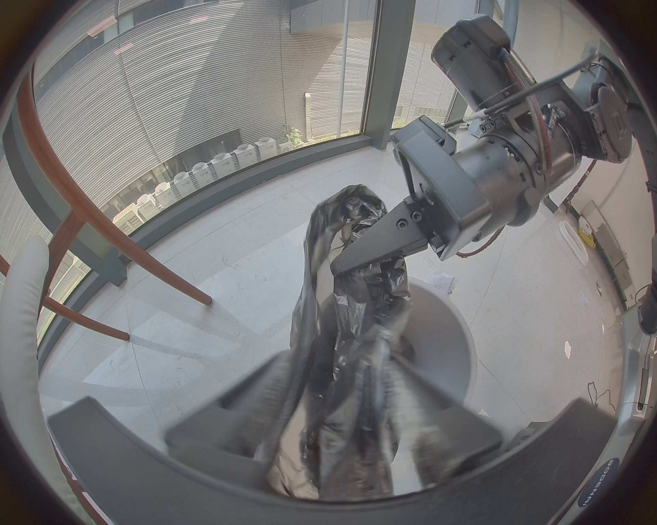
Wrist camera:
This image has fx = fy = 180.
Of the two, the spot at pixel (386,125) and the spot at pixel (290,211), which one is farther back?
The spot at pixel (386,125).
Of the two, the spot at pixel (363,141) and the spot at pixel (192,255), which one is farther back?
The spot at pixel (363,141).
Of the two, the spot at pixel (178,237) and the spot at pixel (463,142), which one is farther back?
The spot at pixel (463,142).
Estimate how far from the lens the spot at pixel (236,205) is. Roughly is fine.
Approx. 637 millimeters.
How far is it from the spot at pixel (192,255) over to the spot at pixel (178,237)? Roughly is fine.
Approx. 135 millimeters.
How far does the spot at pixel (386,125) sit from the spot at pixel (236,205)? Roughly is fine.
Approx. 844 millimeters.
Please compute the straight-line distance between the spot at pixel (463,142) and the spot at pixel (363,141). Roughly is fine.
Approx. 1121 millimeters.
